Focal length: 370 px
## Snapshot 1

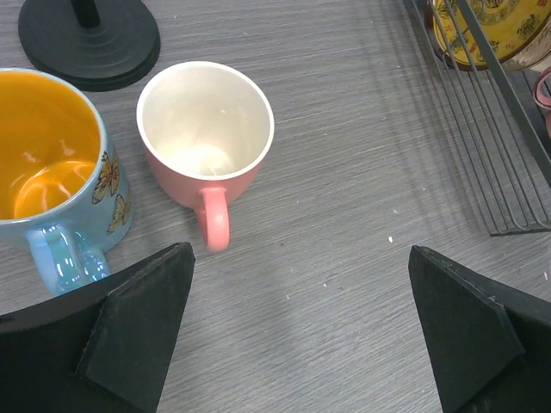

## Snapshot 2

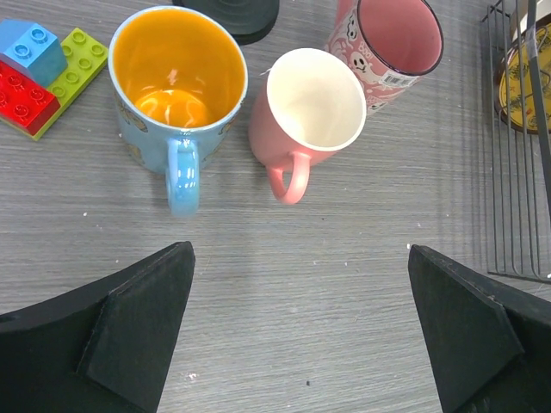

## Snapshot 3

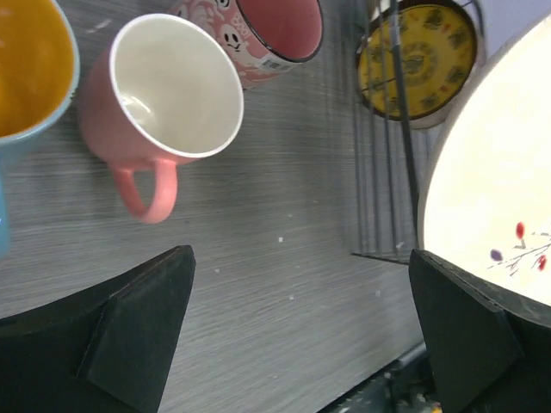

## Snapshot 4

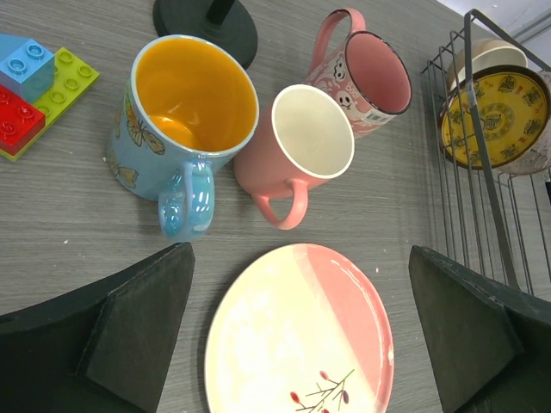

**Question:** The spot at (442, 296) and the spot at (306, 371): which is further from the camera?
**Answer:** The spot at (306, 371).

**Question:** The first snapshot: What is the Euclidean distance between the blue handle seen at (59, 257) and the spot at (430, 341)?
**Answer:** Approximately 17.7 cm.

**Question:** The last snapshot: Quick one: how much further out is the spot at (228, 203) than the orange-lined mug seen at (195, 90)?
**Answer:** Approximately 6.0 cm.

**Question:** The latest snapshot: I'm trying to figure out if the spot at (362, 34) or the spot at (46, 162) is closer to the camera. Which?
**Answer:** The spot at (46, 162).

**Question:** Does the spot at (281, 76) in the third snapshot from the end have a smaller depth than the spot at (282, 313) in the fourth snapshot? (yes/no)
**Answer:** Yes.

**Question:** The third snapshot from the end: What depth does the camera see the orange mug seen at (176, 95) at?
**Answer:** Approximately 33.8 cm.

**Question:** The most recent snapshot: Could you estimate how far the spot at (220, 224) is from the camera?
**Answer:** Approximately 35.1 cm.

